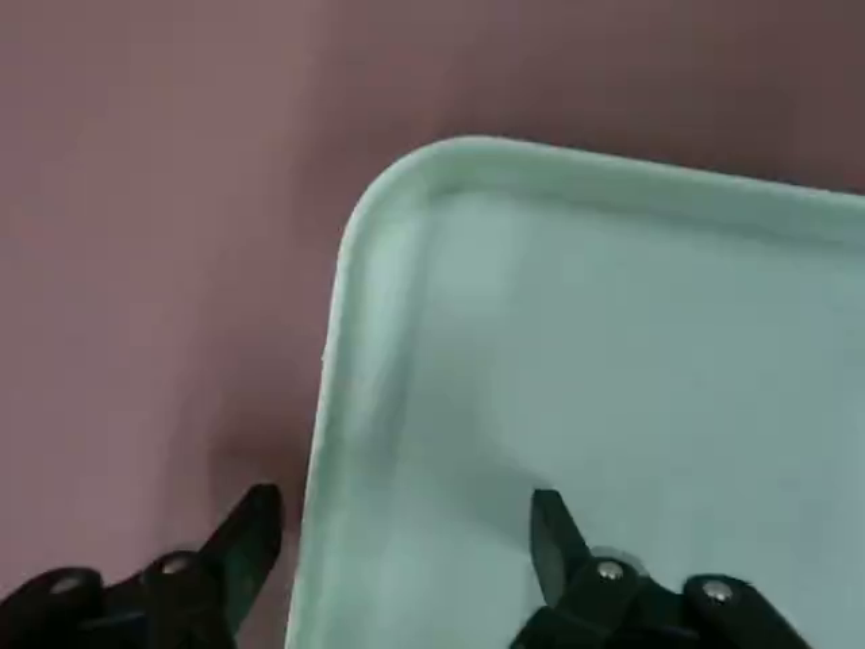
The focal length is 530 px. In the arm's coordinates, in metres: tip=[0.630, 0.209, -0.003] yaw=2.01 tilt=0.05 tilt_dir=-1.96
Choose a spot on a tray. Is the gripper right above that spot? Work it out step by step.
Tray: at (629, 337)
Going straight down, the gripper lands at: (407, 502)
Offset right in the image ≈ 0.062 m
Offset up in the image ≈ 0.049 m
Image right, in the arm's axes = (cos(yaw), sin(yaw)) = (cos(2.01), sin(2.01)) = (-0.425, 0.905)
Image up, in the arm's axes = (-sin(yaw), cos(yaw)) = (-0.905, -0.425)
Move = offset right × image right + offset up × image up = 0.062 × (-0.425, 0.905) + 0.049 × (-0.905, -0.425) = (-0.071, 0.035) m
Target = tip + move = (0.630, 0.209) + (-0.071, 0.035) = (0.559, 0.244) m
Length of the move = √((-0.071)² + 0.035²) = 0.079 m
Lined up (within 0.02 m)? 0.079 ≥ 0.02, so no
